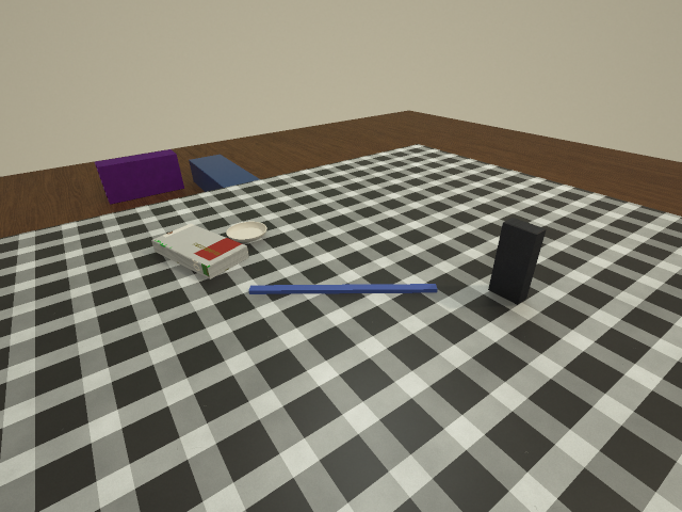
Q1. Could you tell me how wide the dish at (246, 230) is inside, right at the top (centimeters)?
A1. 5.1

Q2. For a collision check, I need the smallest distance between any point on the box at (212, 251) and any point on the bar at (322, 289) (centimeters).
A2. 5.0

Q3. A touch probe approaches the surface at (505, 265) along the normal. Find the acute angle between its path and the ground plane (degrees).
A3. 0

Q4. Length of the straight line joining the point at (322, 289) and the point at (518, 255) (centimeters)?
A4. 19.1

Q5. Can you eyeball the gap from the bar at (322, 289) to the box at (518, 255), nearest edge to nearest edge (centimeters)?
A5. 5.3

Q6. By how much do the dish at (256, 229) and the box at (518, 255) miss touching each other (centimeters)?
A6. 28.0

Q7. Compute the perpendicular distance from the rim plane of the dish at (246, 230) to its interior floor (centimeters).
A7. 0.7

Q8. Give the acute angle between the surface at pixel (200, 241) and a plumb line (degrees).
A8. 90

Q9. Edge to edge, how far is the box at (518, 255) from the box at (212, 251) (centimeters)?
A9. 27.3

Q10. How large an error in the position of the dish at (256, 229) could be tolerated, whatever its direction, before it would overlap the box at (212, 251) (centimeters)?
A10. 1.2

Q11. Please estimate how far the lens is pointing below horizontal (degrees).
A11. 31

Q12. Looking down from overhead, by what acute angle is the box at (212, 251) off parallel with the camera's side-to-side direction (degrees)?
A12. 36

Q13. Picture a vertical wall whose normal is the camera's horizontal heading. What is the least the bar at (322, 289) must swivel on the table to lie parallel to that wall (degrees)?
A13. 1

